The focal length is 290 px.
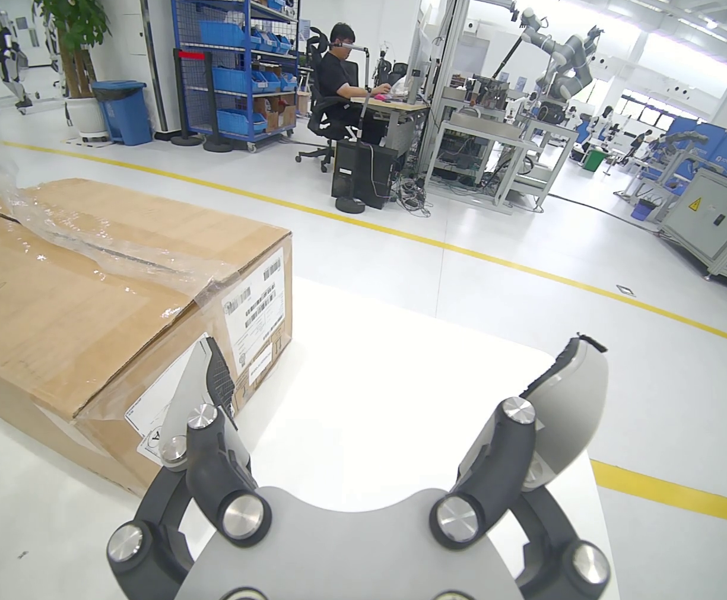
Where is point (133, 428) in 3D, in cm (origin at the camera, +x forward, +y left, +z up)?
(17.7, 14.9, -8.5)

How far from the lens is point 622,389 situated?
1.301 m

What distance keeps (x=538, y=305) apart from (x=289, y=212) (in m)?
1.775

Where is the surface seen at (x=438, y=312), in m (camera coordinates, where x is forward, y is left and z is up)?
(1.500, -0.381, -0.088)

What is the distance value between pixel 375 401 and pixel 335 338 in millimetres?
114

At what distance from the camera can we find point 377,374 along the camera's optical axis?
392mm

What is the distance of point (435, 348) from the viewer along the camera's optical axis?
44.8 cm

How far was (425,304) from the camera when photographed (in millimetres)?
1542

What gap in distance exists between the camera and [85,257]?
22.4 centimetres

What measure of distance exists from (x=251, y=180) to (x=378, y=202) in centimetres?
115.3

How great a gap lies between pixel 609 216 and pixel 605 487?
3.596 meters

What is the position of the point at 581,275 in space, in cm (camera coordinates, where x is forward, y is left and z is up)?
(209.6, -158.4, 15.9)

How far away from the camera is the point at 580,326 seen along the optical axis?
1611 mm

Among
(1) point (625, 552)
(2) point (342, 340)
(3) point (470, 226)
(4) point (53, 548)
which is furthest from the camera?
(3) point (470, 226)

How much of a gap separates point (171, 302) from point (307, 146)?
13.063 feet

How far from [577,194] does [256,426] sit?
4856 mm

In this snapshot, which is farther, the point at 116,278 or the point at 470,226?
the point at 470,226

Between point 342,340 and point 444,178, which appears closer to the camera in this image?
point 342,340

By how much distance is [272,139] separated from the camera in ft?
12.307

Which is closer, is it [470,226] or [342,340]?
[342,340]

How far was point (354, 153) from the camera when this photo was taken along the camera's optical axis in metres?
2.321

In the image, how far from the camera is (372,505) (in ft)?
0.888

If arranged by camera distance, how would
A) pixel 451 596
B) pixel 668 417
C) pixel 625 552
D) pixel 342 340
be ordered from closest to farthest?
pixel 451 596 < pixel 342 340 < pixel 625 552 < pixel 668 417
